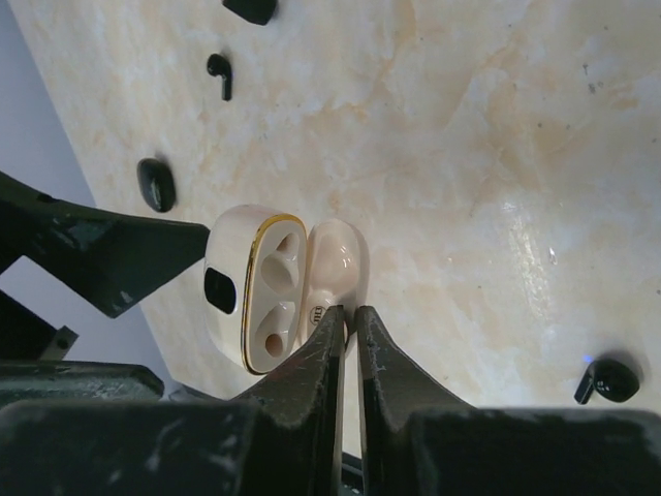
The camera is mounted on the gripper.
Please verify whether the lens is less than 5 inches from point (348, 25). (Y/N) N.
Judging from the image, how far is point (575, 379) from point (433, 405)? Approx. 6.1 inches.
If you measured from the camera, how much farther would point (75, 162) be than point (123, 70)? Approx. 12.1 inches.
